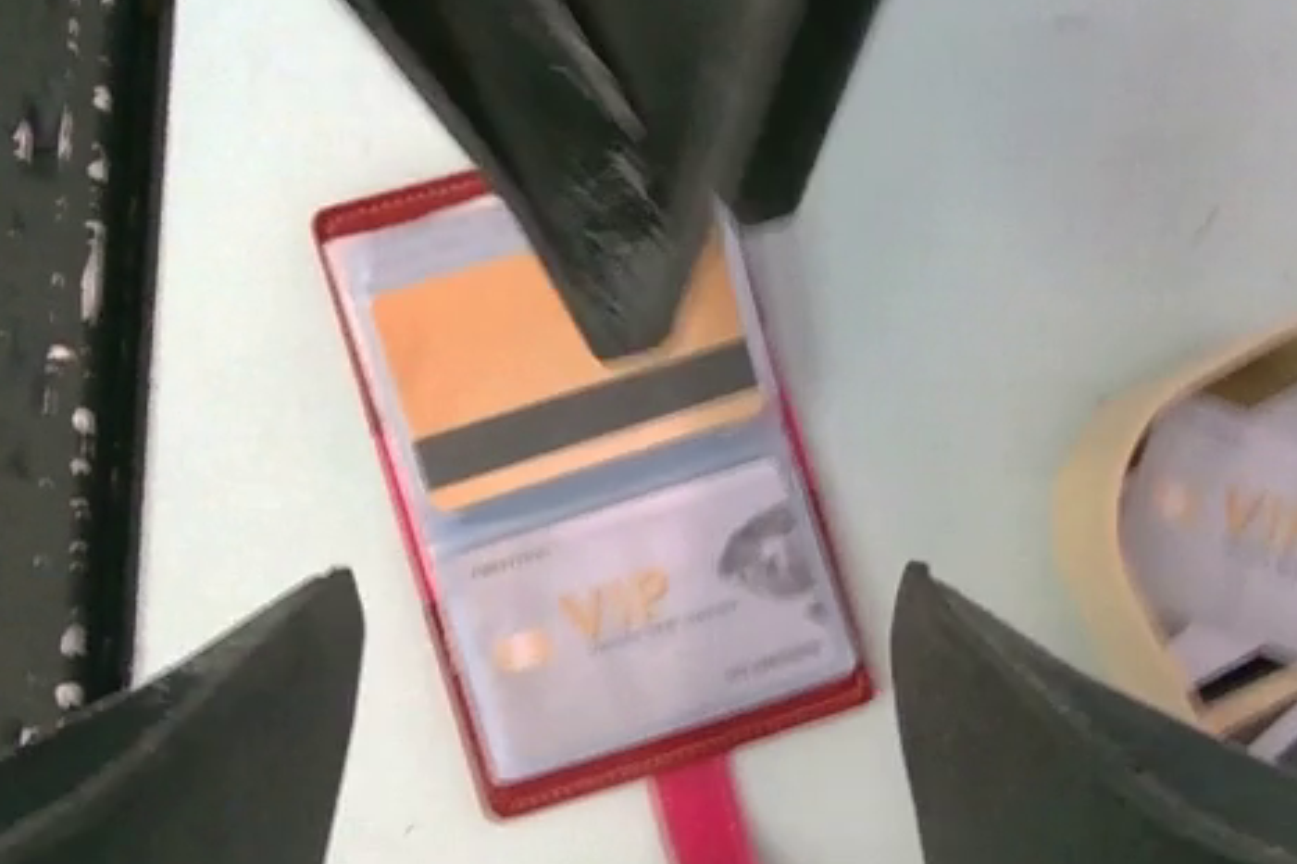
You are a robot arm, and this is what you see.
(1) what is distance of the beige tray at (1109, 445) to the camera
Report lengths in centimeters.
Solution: About 28.8cm
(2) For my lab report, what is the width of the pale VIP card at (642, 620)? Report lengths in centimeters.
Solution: About 5.7cm
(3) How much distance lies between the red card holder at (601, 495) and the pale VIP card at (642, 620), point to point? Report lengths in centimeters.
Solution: About 3.2cm
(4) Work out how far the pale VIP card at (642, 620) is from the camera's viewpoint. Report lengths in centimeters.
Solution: About 29.6cm
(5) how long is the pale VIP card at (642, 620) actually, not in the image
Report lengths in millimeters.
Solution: About 93mm
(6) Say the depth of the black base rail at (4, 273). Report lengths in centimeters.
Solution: About 29.2cm
